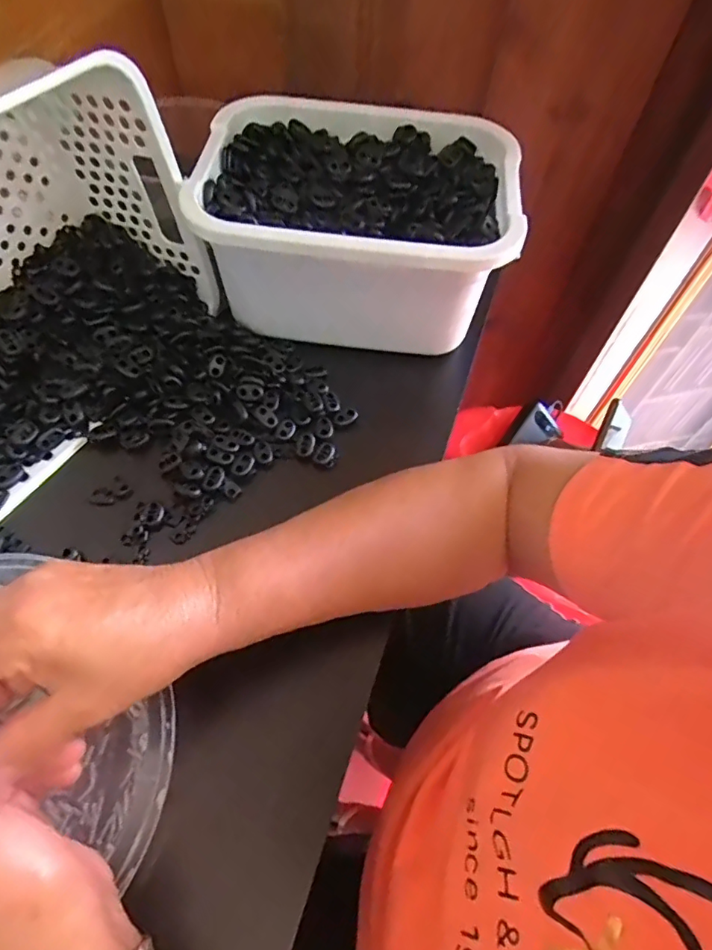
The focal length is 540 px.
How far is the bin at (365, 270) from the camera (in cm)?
46.4
